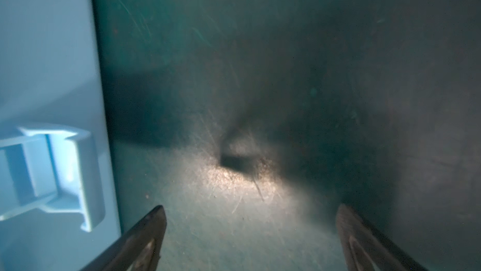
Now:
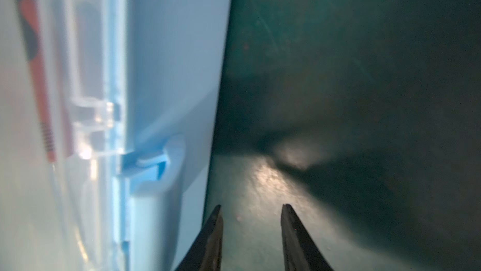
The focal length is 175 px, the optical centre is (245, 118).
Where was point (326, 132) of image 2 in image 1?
[190, 97]
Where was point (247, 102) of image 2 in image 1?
[128, 84]
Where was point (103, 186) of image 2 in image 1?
out of view
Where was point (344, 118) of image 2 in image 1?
[199, 81]
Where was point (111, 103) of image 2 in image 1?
out of view
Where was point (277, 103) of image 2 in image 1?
[151, 79]
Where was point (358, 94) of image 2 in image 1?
[203, 58]
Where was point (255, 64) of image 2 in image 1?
[126, 47]
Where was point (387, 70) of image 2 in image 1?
[216, 33]
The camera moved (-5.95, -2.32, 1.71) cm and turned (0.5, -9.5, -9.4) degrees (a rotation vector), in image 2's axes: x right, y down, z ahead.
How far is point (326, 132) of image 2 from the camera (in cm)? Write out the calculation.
In image 1: (190, 97)
Lens distortion: small
With the camera's turn undone = (190, 97) rotated by (-0.5, 9.5, 9.4) degrees = (224, 93)
Disparity in x = 224 - 326 = -102 px
Pixels from centre = 224 - 245 = -21 px
Depth = (focal length * move right - pixels from centre * move ahead) / disparity = (175 * (-5.95) - (-21) * 1.71) / (-102) = (-1041.25 - (-35.91)) / (-102) = -1005.34 / (-102) = 9.9 cm
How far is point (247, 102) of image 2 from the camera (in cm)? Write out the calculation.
In image 1: (128, 84)
Lens distortion: small
With the camera's turn undone = (128, 84) rotated by (-0.5, 9.5, 9.4) degrees = (172, 74)
Disparity in x = 172 - 247 = -75 px
Pixels from centre = 172 - 245 = -73 px
Depth = (focal length * move right - pixels from centre * move ahead) / disparity = (175 * (-5.95) - (-73) * 1.71) / (-75) = (-1041.25 - (-124.83)) / (-75) = -916.42 / (-75) = 12.2 cm
